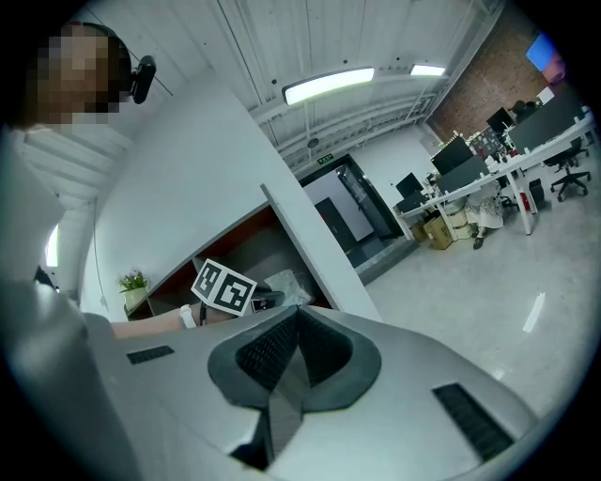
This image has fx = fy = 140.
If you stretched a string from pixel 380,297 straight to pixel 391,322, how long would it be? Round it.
24 in
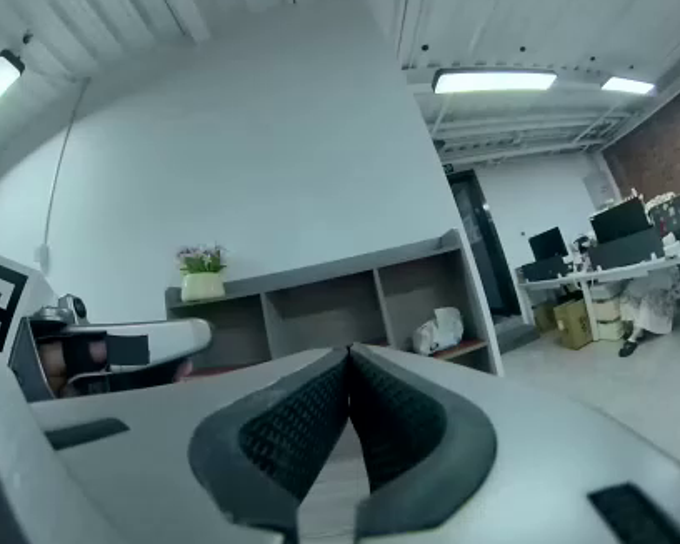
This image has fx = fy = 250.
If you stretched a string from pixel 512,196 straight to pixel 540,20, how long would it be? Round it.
110 in
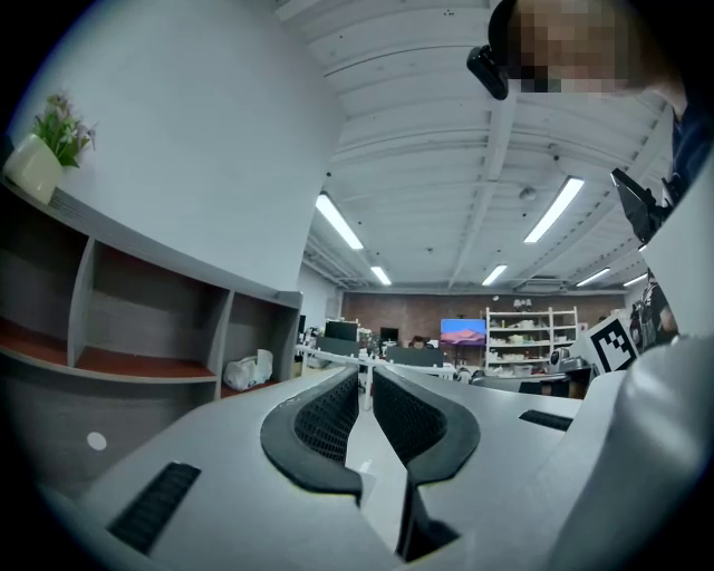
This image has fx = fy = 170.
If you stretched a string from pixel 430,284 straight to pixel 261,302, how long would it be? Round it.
193 in
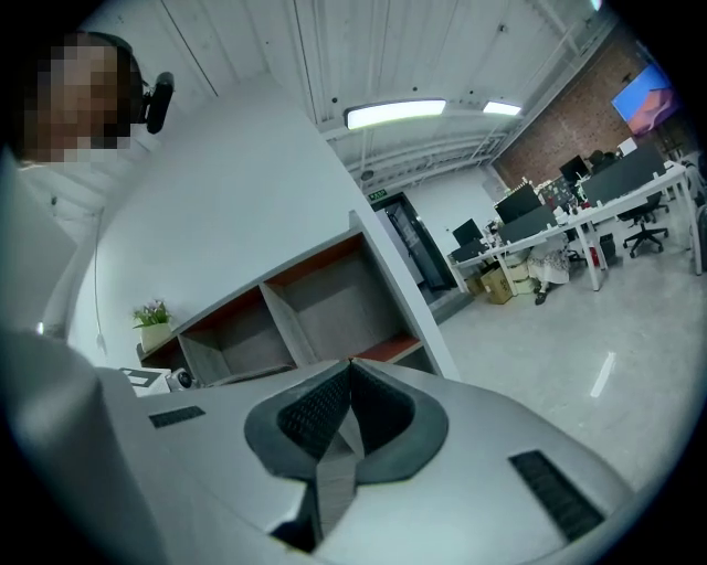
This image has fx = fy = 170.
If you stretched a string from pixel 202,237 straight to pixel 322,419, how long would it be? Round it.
28 in
